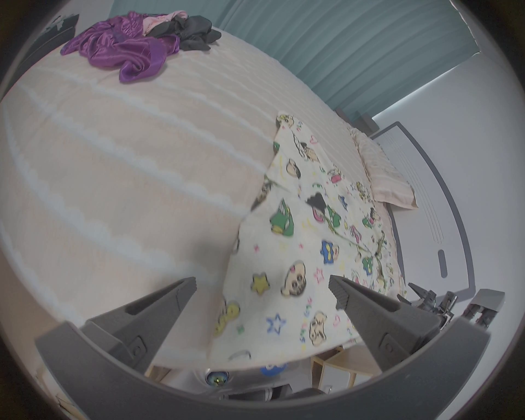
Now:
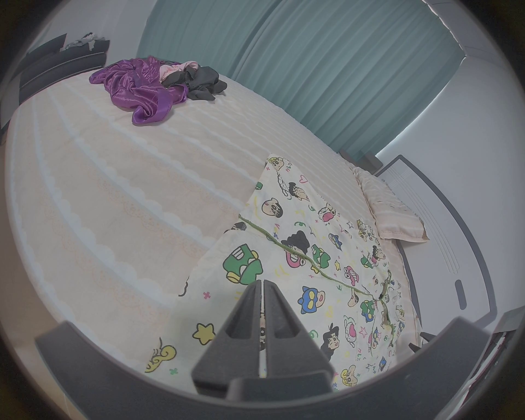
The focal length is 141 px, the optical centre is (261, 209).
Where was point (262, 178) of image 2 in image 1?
[278, 138]
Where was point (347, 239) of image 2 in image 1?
[352, 200]
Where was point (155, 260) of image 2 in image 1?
[190, 240]
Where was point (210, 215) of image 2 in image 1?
[237, 180]
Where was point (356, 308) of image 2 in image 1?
[359, 263]
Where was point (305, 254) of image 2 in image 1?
[323, 214]
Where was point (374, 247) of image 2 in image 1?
[371, 209]
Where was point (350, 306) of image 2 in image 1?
[356, 261]
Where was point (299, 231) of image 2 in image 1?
[317, 193]
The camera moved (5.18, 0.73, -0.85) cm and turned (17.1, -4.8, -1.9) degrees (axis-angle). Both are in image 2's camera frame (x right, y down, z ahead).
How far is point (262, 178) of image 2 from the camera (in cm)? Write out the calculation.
Same point in image 1: (278, 138)
Lens distortion: too large to triangulate
Estimated depth ≈ 27.3 cm
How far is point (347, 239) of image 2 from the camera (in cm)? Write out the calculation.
Same point in image 1: (352, 200)
Lens distortion: too large to triangulate
Estimated depth ≈ 29.8 cm
